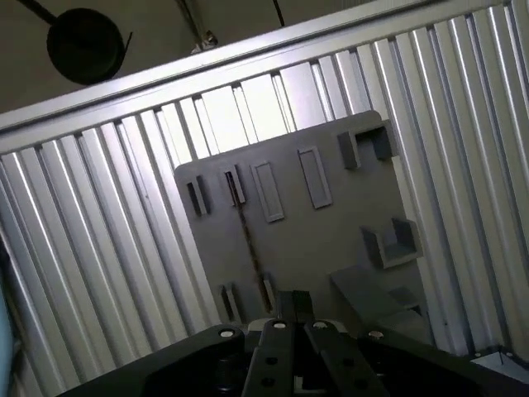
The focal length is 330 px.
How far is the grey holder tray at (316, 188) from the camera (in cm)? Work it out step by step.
True size ≈ 20.5 cm
Edge pixels: (202, 261), (404, 210)
Size in the image = √((404 - 202)² + (261 - 210)²) = 208 px
Distance from the camera = focal length × true size / size in the image = 330 × 20.5 / 208 = 32.5 cm
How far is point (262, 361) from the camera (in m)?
0.090
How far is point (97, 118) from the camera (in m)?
0.309
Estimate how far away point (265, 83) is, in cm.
31.4
